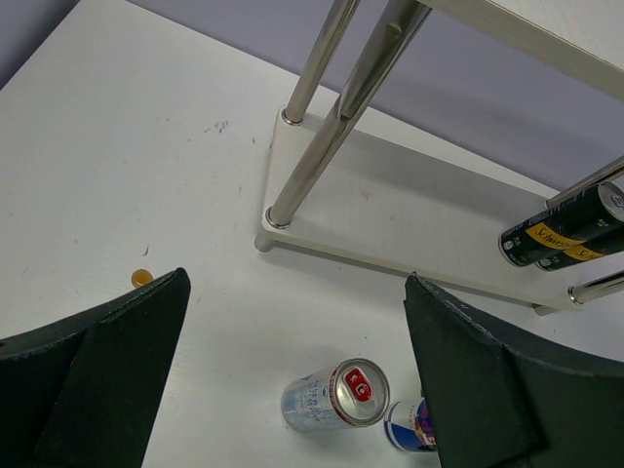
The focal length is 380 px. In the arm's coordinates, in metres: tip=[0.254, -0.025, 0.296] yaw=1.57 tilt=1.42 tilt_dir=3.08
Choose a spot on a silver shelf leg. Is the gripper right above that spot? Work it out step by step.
Silver shelf leg: at (402, 19)
Going straight down, the gripper lands at: (196, 387)
Gap right in the picture ≈ 0.048 m
Gap up in the picture ≈ 0.159 m
Picture right, in the arm's axes = (cos(yaw), sin(yaw)) = (cos(1.57), sin(1.57)) = (0.001, 1.000)
Picture up, in the arm's axes = (-sin(yaw), cos(yaw)) = (-1.000, 0.001)
Move = gap right × picture right + gap up × picture up = 0.048 × (0.001, 1.000) + 0.159 × (-1.000, 0.001) = (-0.159, 0.048) m
Target = tip + move = (0.254, -0.025) + (-0.159, 0.048) = (0.095, 0.023) m
Length of the move = √((-0.159)² + 0.048²) = 0.166 m
Lined up (within 0.02 m)? 0.166 ≥ 0.02, so no
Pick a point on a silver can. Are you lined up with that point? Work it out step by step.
Silver can: at (345, 395)
Going straight down, the gripper lands at: (196, 387)
Gap right in the picture ≈ 0.100 m
Gap up in the picture ≈ -0.016 m
Picture right, in the arm's axes = (cos(yaw), sin(yaw)) = (cos(1.57), sin(1.57)) = (0.001, 1.000)
Picture up, in the arm's axes = (-sin(yaw), cos(yaw)) = (-1.000, 0.001)
Move = gap right × picture right + gap up × picture up = 0.100 × (0.001, 1.000) + (-0.016) × (-1.000, 0.001) = (0.016, 0.100) m
Target = tip + move = (0.254, -0.025) + (0.016, 0.100) = (0.270, 0.075) m
Length of the move = √(0.016² + 0.100²) = 0.101 m
Lined up (within 0.02 m)? 0.101 ≥ 0.02, so no
